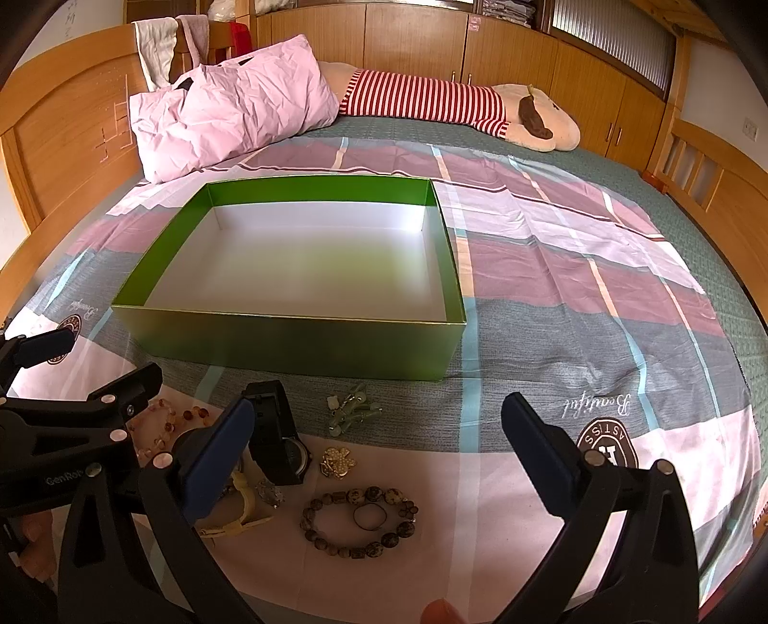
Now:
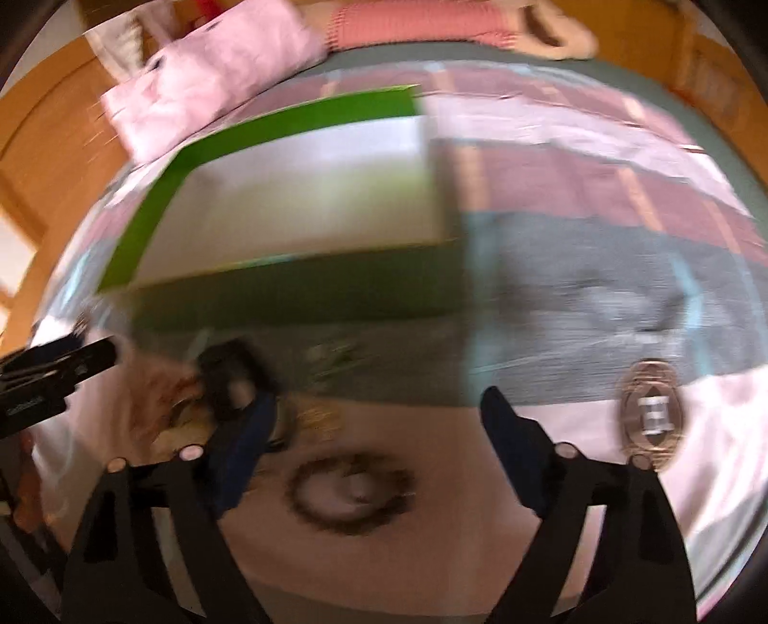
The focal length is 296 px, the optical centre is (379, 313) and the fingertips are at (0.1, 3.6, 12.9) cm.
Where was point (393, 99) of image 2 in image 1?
[410, 188]
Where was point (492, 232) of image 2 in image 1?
[479, 315]
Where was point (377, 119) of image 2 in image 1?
[392, 203]
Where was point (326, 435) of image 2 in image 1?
[340, 472]
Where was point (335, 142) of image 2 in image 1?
[350, 215]
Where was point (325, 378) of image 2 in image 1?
[339, 424]
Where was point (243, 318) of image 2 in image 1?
[259, 361]
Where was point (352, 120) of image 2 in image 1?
[370, 200]
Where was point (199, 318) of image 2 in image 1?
[215, 354]
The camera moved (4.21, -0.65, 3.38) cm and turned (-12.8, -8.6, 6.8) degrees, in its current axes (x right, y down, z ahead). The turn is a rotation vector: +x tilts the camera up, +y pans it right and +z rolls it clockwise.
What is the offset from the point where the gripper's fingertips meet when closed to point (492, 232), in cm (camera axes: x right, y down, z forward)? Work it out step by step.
In image 1: (479, 315)
Lens distortion: too large to triangulate
Depth by eye ≈ 20.6 cm
Right of the camera ≈ 8.5 cm
Down from the camera ≈ -6.1 cm
Offset = (right, down, depth) - fingertips = (8.5, -6.1, 20.6) - (0.1, 3.6, 12.9) = (8.4, -9.7, 7.7) cm
Would the fingertips close on that exact spot? no
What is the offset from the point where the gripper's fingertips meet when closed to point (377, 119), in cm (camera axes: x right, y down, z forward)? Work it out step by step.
In image 1: (392, 203)
Lens distortion: large, but it mostly cancels out here
Corrected for the turn = (392, 203) rotated by (12.8, 8.6, -6.8) degrees = (422, 113)
Shift in x = 422 - 377 = 45 px
Pixels from centre = 422 - 379 = 43 px
Depth = (focal length × move right - pixels from centre × move ahead) / shift = (296 × 4.21 - 43 × 3.38) / 45 = (1246.16 - 145.34) / 45 = 1100.82 / 45 = 24.5 cm
Right of the camera ≈ -0.2 cm
Down from the camera ≈ -19.0 cm
Offset = (right, down, depth) - fingertips = (-0.2, -19.0, 24.5) - (0.1, 3.6, 12.9) = (-0.3, -22.6, 11.6) cm
Would the fingertips close on that exact spot? no
